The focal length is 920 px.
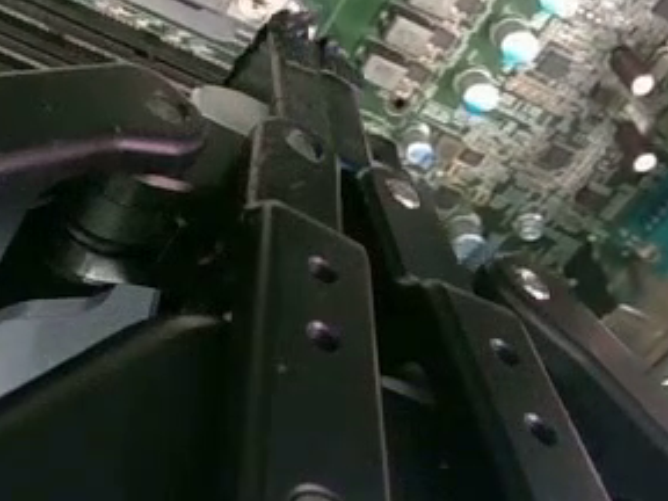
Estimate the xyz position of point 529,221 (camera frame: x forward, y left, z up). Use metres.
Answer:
(0.247, -0.050, 0.008)

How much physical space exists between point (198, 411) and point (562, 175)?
0.178 metres

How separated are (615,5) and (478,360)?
0.468ft

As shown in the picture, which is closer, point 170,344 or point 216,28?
point 170,344

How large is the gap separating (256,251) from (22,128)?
27mm

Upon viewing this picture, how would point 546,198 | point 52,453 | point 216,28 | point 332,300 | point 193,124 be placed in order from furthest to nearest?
1. point 546,198
2. point 216,28
3. point 193,124
4. point 332,300
5. point 52,453

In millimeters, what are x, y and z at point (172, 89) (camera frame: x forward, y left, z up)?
(113, 20, 20)

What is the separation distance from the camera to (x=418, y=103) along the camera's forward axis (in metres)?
0.223

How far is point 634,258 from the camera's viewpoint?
0.254 m

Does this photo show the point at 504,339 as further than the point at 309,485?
Yes

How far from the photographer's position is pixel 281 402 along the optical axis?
74 millimetres

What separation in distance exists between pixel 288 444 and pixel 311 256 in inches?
1.09

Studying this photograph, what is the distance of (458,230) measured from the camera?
0.243 metres

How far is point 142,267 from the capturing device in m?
0.110

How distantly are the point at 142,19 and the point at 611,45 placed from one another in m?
0.108

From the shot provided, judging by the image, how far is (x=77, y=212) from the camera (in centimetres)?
10.4

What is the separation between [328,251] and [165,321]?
1.9 cm

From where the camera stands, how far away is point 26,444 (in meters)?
0.067

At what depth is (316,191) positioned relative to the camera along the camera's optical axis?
113 mm

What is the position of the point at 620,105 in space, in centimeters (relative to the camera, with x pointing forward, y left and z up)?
(22.7, -6.8, 3.5)

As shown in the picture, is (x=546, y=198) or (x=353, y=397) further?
(x=546, y=198)

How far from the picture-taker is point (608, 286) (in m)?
0.241

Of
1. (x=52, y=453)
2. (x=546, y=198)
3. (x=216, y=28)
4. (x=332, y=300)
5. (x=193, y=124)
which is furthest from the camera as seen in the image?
(x=546, y=198)
